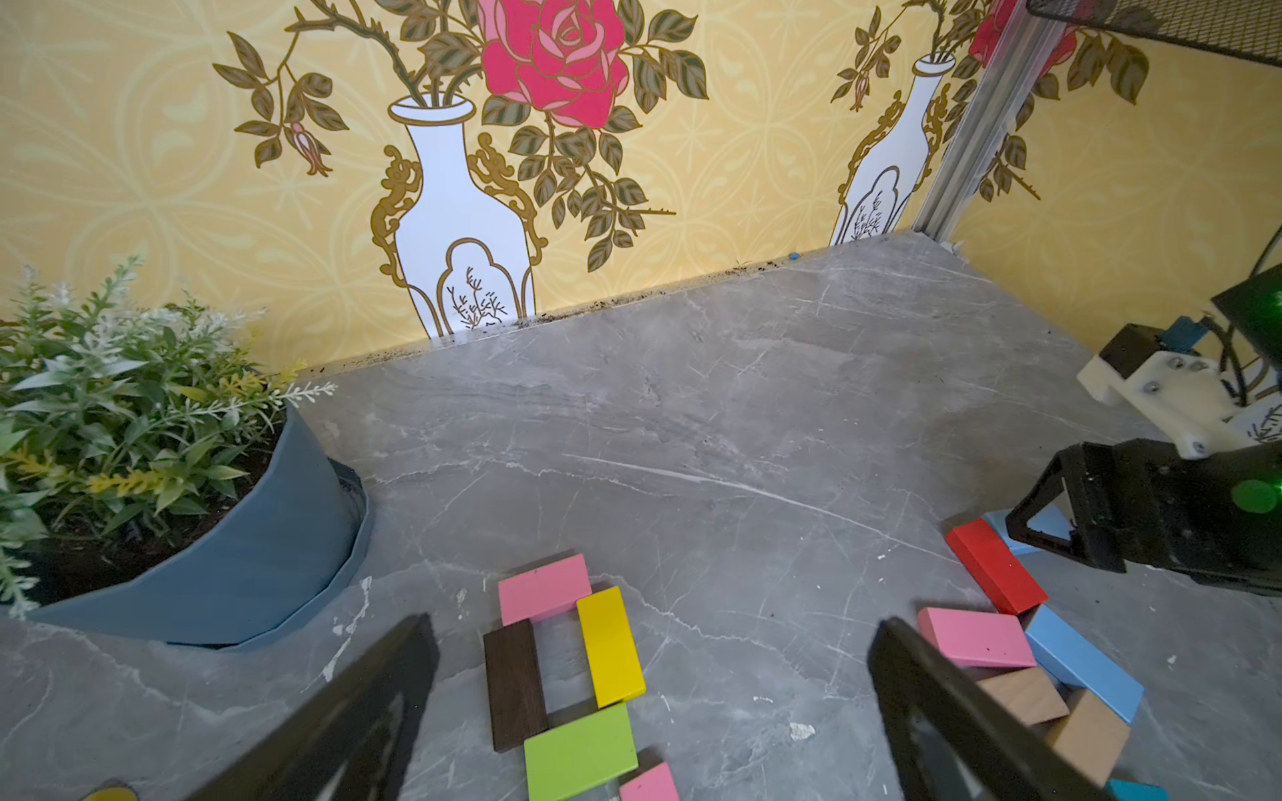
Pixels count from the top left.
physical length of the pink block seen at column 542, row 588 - 2.4 in
